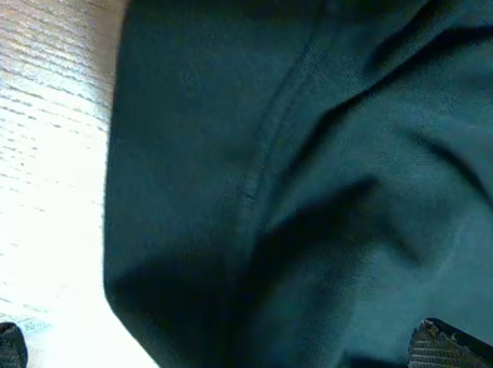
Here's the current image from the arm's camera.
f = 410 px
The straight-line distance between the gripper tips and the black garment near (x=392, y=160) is 138 millimetres.
